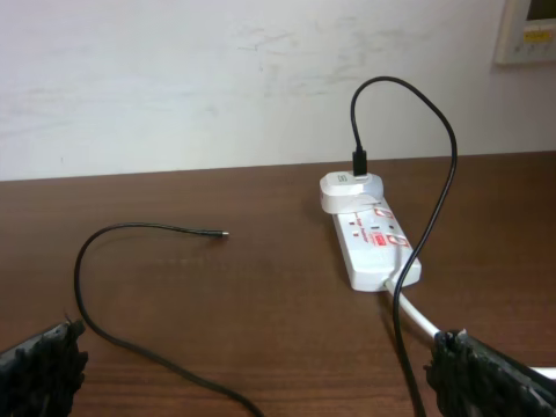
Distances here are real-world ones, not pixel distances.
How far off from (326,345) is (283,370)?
0.041m

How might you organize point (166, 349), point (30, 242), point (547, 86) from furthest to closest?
point (547, 86), point (30, 242), point (166, 349)

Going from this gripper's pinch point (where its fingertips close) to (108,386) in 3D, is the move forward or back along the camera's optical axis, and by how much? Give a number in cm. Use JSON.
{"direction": "forward", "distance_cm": 18.1}

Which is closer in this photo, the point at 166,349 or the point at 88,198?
the point at 166,349

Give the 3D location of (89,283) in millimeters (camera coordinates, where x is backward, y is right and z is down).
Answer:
(-381, -196, 78)

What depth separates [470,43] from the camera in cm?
53.7

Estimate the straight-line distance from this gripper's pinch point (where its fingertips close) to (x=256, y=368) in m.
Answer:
0.211

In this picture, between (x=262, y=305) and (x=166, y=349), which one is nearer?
(x=166, y=349)

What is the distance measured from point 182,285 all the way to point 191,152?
0.294 meters

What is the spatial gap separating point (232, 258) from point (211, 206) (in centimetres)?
12.4

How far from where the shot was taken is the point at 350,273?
0.359m

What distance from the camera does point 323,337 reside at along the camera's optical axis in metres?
0.309

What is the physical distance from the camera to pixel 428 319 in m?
0.323

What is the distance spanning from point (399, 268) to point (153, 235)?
285 millimetres

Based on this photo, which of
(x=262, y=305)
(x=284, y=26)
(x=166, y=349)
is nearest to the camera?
(x=166, y=349)

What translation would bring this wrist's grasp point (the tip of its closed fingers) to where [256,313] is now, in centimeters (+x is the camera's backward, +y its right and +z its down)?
(-24.1, -1.5, 5.9)

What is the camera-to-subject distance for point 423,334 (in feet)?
1.011

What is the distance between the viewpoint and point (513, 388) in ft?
0.228

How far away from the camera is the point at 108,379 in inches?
11.05

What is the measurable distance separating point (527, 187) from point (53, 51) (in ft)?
2.266

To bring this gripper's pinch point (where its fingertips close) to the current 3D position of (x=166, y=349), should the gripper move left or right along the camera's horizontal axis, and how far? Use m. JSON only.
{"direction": "left", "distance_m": 0.087}

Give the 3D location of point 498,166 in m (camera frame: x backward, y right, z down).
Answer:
(-0.578, 0.331, -0.064)

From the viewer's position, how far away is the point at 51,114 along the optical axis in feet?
1.880

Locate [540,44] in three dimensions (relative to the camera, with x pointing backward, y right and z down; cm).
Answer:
(-53.0, 36.1, -22.6)

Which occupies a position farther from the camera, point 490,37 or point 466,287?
point 490,37

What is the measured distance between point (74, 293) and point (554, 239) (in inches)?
19.82

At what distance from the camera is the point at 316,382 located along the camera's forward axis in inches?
10.77
